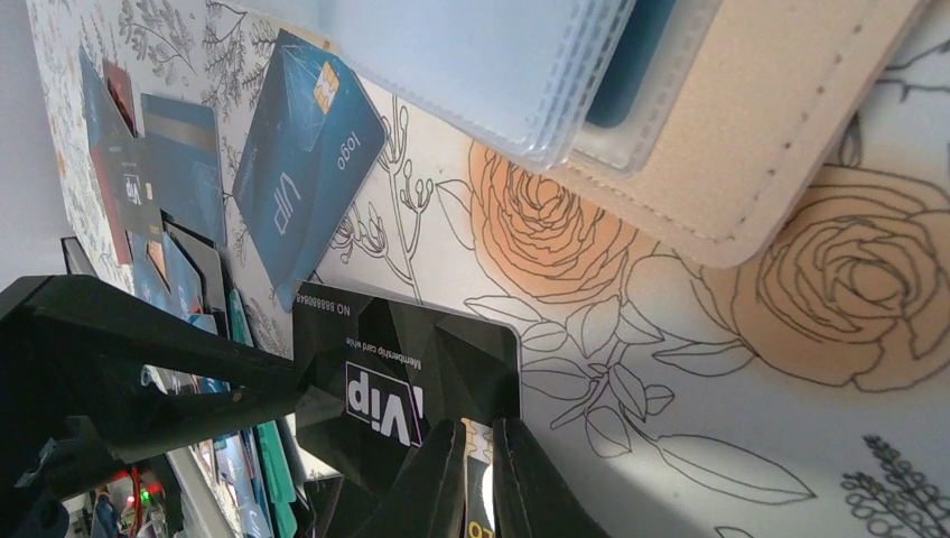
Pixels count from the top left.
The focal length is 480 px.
Q1. What left-right shift would put the TCP in line with the black card at (413, 363), in cm?
A1. 1.7 cm to the left

Q2. For the TCP to reach the blue card at (318, 133), what translation is needed in the TCP frame, in cm?
A2. 4.6 cm to the left, 5.0 cm up and 5.8 cm forward

Q3. Which direction, left or right, aligns the end effector with the thin leaf at (720, 465)?
A3. Right

Q4. on the wrist cam picture how far up or down is the black card at (413, 363) from where the fingers aim
Give it in cm.
A4. 0.4 cm up

